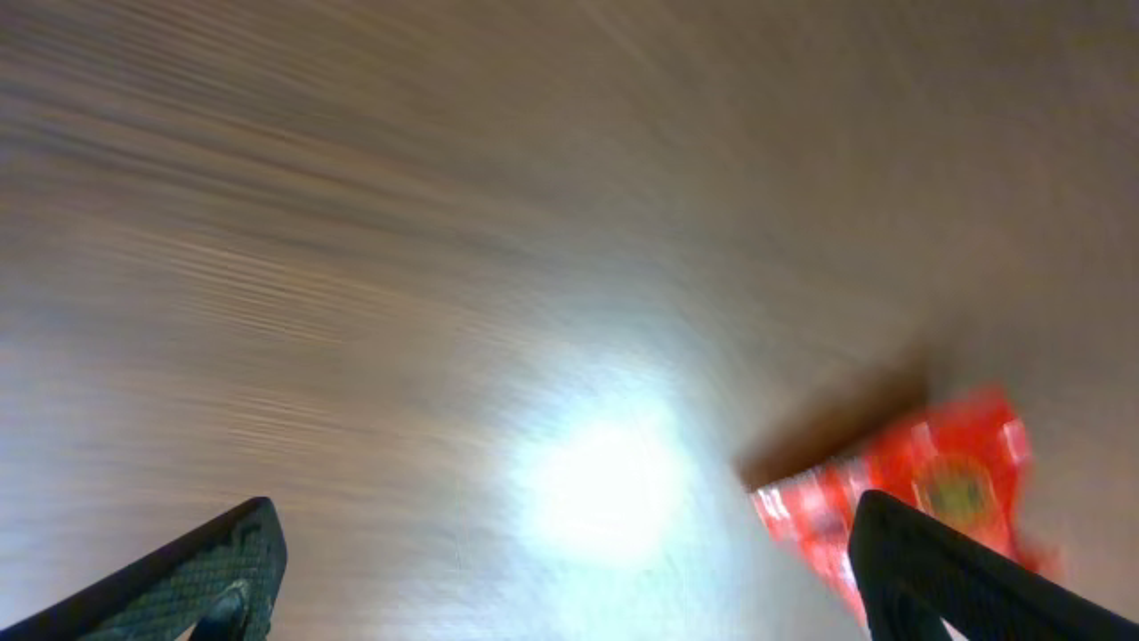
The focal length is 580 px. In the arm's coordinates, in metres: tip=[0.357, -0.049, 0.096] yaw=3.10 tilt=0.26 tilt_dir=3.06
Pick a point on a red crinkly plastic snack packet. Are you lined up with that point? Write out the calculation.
Red crinkly plastic snack packet: pixel (947, 460)
Going straight down, the gripper lands at: (482, 280)
Offset right in the image ~ 0.191 m
Offset up in the image ~ -0.089 m
Image right, in the arm's axes = (cos(yaw), sin(yaw)) = (cos(3.10), sin(3.10)) = (-0.999, 0.042)
Image up, in the arm's axes = (-sin(yaw), cos(yaw)) = (-0.042, -0.999)
Move = offset right * image right + offset up * image up = 0.191 * (-0.999, 0.042) + (-0.089) * (-0.042, -0.999) = (-0.187, 0.097) m
New position = tip + move = (0.357, -0.049) + (-0.187, 0.097) = (0.170, 0.048) m
Length of the move = sqrt((-0.187)**2 + 0.097**2) = 0.211 m
Lined up (within 0.02 m)? 0.211 >= 0.02, so no
